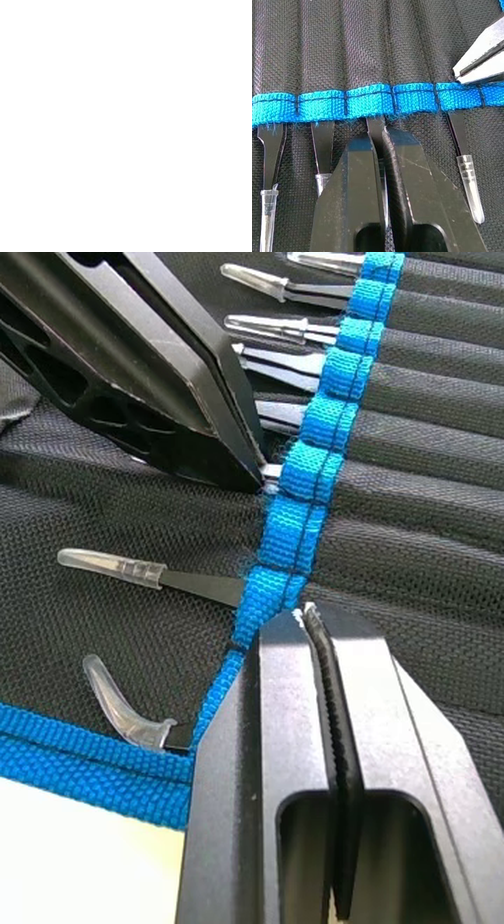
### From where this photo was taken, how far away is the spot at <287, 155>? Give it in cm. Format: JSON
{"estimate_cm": 10.2}

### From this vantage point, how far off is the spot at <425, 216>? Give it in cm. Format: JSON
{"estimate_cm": 6.0}

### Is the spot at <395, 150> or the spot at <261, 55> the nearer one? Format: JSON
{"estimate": "spot at <395, 150>"}

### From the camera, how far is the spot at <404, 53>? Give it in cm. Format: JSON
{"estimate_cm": 11.4}

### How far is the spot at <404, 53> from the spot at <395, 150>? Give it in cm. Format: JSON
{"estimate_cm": 5.3}

